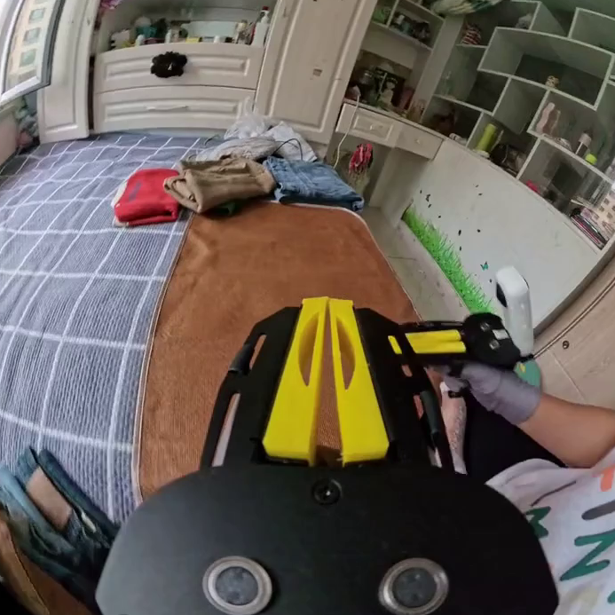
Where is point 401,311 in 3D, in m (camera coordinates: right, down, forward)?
(0.407, 0.020, 1.033)

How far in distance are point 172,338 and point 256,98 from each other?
2275mm

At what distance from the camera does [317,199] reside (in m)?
1.540

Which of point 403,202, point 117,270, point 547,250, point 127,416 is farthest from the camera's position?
point 403,202

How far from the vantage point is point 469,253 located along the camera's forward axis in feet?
7.622

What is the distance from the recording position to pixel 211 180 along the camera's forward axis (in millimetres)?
1202

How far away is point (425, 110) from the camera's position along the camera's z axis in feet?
8.714

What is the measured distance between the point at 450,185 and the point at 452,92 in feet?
5.756

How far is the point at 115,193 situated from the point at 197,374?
54.29 inches

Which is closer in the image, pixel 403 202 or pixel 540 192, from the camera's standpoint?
pixel 540 192

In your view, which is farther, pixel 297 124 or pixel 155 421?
pixel 297 124

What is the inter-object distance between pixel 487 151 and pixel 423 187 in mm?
993

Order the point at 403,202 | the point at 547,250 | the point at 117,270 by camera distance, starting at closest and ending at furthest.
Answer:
the point at 117,270 < the point at 547,250 < the point at 403,202

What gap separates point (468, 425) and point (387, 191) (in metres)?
3.803

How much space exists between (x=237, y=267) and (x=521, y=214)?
245.5 cm

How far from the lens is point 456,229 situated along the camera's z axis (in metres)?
2.463

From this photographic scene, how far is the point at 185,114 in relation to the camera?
5.813ft

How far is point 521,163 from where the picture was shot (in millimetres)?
1840

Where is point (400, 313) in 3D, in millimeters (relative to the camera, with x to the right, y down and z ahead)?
(400, 28, 1025)

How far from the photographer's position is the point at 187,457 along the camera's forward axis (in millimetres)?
530

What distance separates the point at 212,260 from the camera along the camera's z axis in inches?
40.42

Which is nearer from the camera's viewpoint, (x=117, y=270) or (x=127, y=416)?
(x=127, y=416)

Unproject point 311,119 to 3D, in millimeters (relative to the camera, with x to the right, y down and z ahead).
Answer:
(0, -1858, 2064)
